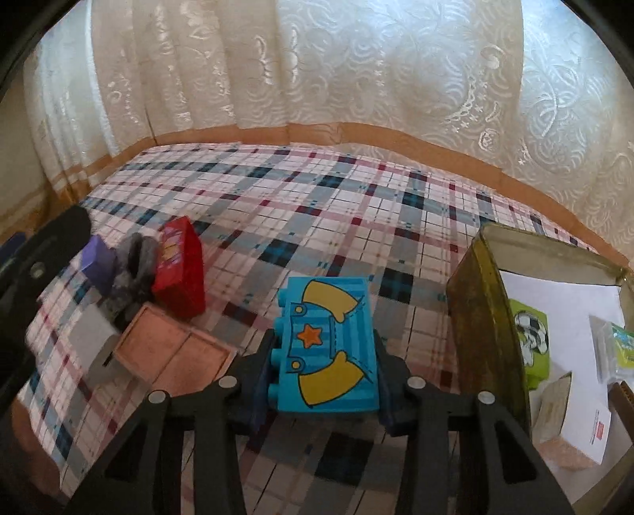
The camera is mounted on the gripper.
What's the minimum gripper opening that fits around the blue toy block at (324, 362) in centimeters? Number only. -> 4
